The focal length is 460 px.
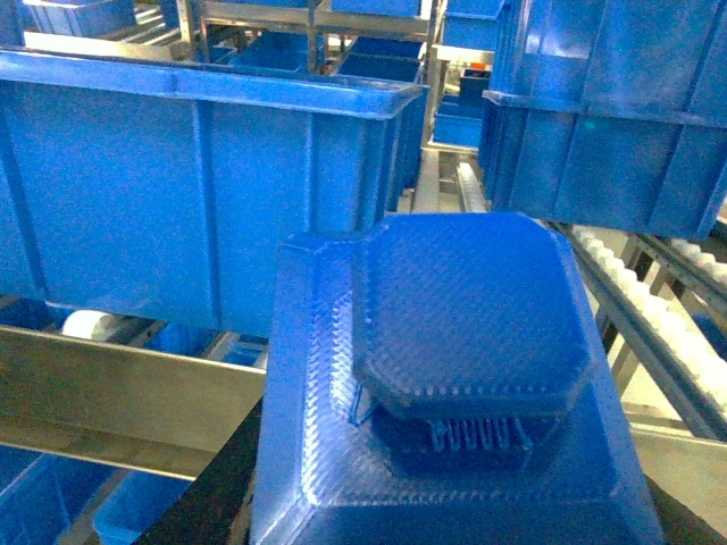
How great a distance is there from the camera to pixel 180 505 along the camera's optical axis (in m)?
0.063

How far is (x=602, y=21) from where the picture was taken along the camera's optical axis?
581 mm

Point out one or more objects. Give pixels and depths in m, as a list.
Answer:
- blue bin (170, 193): 0.281 m

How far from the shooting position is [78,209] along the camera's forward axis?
0.967 feet

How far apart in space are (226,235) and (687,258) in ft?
2.055

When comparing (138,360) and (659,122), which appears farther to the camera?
(659,122)

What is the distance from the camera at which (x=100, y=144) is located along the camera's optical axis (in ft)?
0.902

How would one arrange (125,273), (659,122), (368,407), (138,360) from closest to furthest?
(368,407) < (138,360) < (125,273) < (659,122)

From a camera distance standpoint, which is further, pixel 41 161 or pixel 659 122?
pixel 659 122

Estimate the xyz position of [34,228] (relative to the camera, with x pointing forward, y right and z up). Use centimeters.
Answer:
(30.8, -23.0, 3.7)

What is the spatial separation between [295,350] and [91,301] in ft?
1.060

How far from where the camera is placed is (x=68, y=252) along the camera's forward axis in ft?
1.018

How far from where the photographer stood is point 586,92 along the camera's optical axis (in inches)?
24.21

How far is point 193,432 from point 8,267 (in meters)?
0.179

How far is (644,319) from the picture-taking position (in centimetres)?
44.2

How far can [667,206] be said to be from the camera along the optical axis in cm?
65.7

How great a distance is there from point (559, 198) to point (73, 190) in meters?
0.608

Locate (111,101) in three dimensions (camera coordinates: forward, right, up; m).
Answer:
(0.263, -0.152, 0.106)
